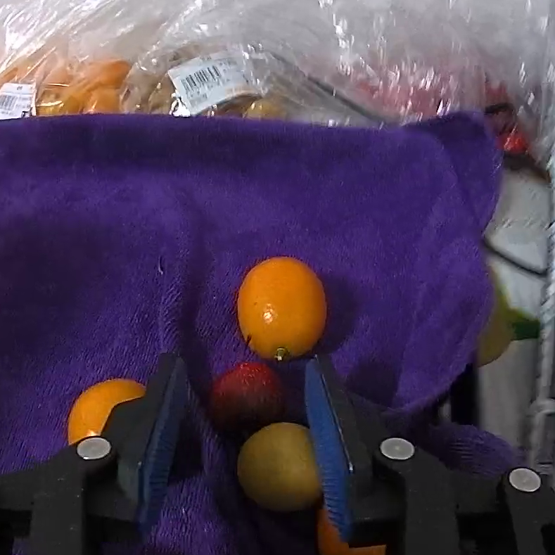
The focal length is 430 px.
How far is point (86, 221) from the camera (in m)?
0.214
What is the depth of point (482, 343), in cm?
15.9
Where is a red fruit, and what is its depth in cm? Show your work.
Location: (247, 397)
Edges: (209, 408), (282, 384)
Size in pixels = sqrt((282 - 209)**2 + (408 - 384)**2) = 77 px
Actual size ~ 2.5 cm
Depth = focal length * actual size / size in pixels = 430 * 2.5 / 77 = 14.0 cm
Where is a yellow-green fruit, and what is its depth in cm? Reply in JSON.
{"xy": [278, 466], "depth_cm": 11.0}
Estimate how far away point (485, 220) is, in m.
0.180
